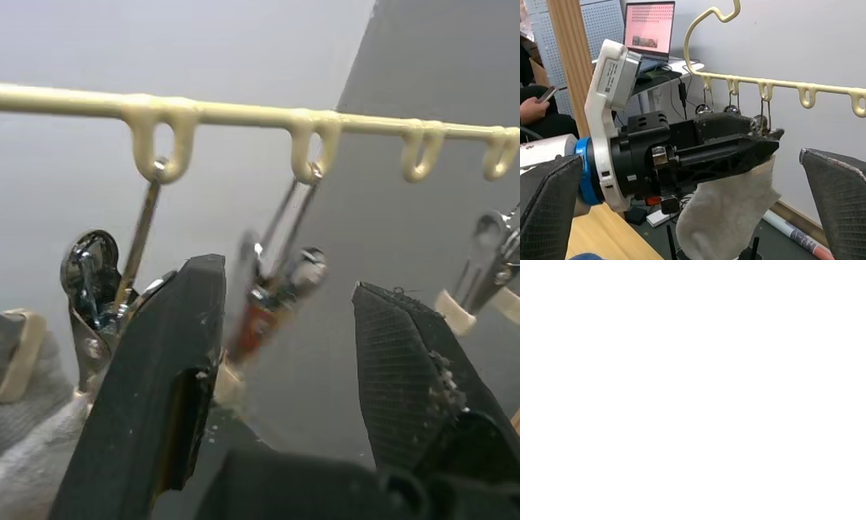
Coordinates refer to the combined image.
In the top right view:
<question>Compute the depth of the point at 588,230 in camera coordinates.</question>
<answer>about 17.7 inches</answer>
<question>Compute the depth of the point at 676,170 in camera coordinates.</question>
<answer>about 8.2 inches</answer>
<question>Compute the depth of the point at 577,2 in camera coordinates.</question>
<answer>about 17.9 inches</answer>
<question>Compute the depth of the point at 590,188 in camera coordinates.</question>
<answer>about 8.5 inches</answer>
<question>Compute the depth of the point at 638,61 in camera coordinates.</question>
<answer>about 8.2 inches</answer>
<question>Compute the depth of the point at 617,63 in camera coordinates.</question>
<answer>about 8.0 inches</answer>
